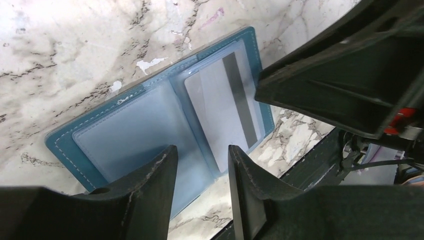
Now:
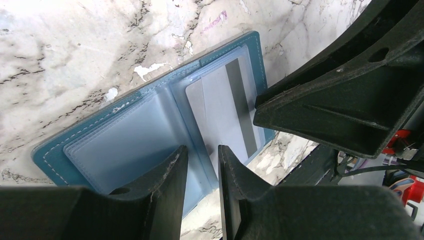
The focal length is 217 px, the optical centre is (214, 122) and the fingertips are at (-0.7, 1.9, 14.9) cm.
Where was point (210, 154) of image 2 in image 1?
[212, 145]
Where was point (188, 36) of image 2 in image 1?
[187, 32]
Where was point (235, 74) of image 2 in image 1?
[232, 67]
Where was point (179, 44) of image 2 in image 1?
[178, 40]
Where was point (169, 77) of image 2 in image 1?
[169, 71]
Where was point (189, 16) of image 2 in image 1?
[187, 13]
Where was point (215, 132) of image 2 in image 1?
[214, 122]
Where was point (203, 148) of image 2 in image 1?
[203, 139]
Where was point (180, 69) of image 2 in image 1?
[179, 63]
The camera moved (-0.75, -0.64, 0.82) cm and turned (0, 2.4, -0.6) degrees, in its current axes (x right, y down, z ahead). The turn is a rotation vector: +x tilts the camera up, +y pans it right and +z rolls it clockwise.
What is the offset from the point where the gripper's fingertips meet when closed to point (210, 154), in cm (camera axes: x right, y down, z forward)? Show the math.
In image 1: (212, 145)
Lens distortion: small
Without the rotation = (212, 145) rotated by (0, -2.4, 0.6) degrees = (203, 145)
Disparity in y = 145 − 154 = -9 px, too small to triangulate
Depth by eye ≈ 16.2 cm
Right of the camera = (x − centre x) × depth ÷ focal length = (210 − 214) × 16.2 ÷ 217 = -0.3 cm
Down from the camera = (y − centre y) × depth ÷ focal length = (154 − 122) × 16.2 ÷ 217 = 2.4 cm
From the fingertips = (right, down, depth) − fingertips = (-0.3, 2.4, 16.2) − (-0.7, 1.9, 14.9) = (0.4, 0.5, 1.3) cm
Between the fingers? maybe
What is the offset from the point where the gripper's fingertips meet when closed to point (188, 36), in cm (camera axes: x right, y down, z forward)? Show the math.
In image 1: (187, 32)
Lens distortion: small
Without the rotation = (187, 32) rotated by (0, -2.4, 0.6) degrees = (179, 31)
Disparity in x = 179 − 188 = -9 px, too small to triangulate
Depth by eye ≈ 13.5 cm
Right of the camera = (x − centre x) × depth ÷ focal length = (188 − 214) × 13.5 ÷ 217 = -1.6 cm
Down from the camera = (y − centre y) × depth ÷ focal length = (36 − 122) × 13.5 ÷ 217 = -5.4 cm
From the fingertips = (right, down, depth) − fingertips = (-1.6, -5.4, 13.5) − (-0.7, 1.9, 14.9) = (-0.9, -7.3, -1.4) cm
Between the fingers? no
